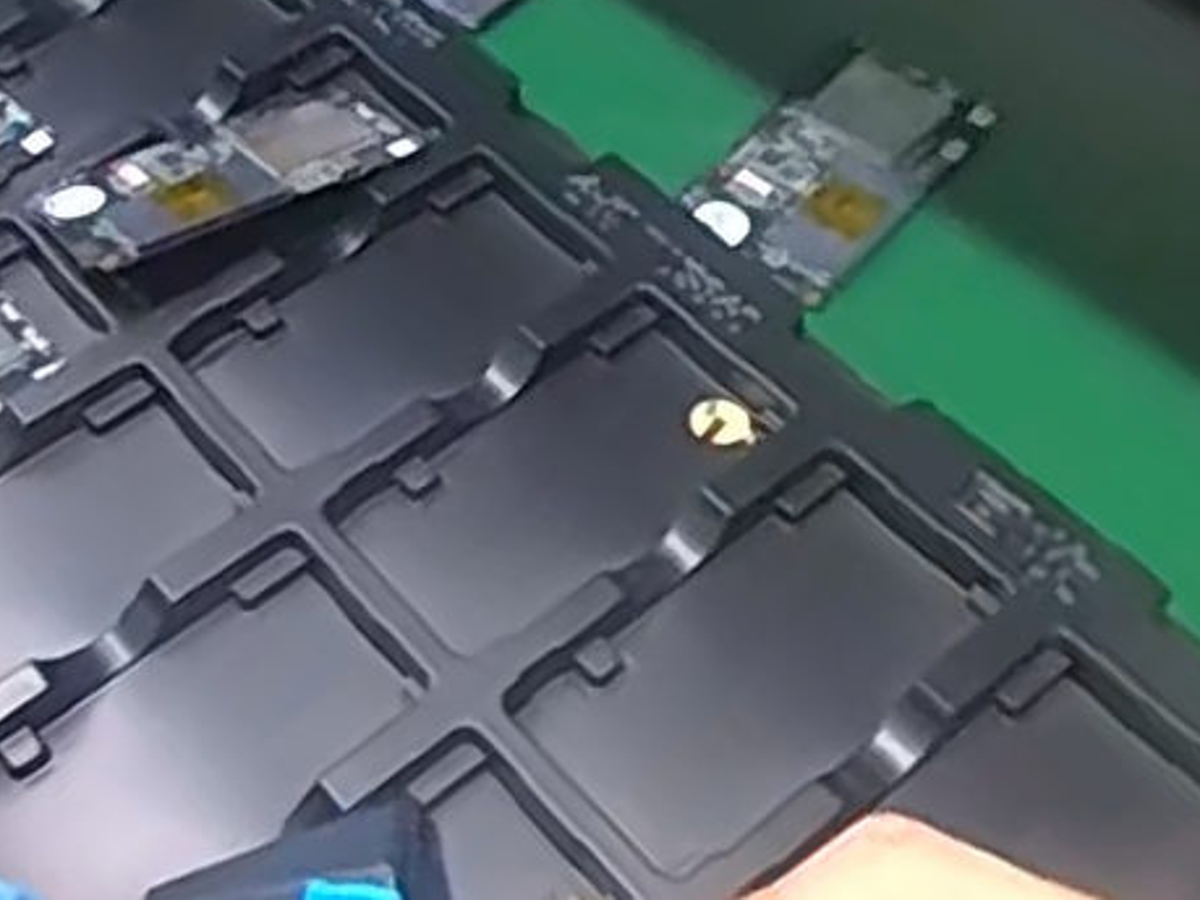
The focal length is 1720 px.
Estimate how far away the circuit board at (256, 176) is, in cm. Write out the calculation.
Endpoints: (54, 237), (388, 110)
Actual size: about 12.4 cm
Size in pixels = sqrt((388 - 54)^2 + (237 - 110)^2) = 357 px
Distance = focal length * actual size / size in pixels = 1720 * 12.4 / 357 = 59.7 cm
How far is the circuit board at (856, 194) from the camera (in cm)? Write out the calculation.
Endpoints: (928, 73), (749, 257)
Actual size: about 9.1 cm
Size in pixels = sqrt((928 - 749)^2 + (257 - 73)^2) = 257 px
Distance = focal length * actual size / size in pixels = 1720 * 9.1 / 257 = 60.9 cm
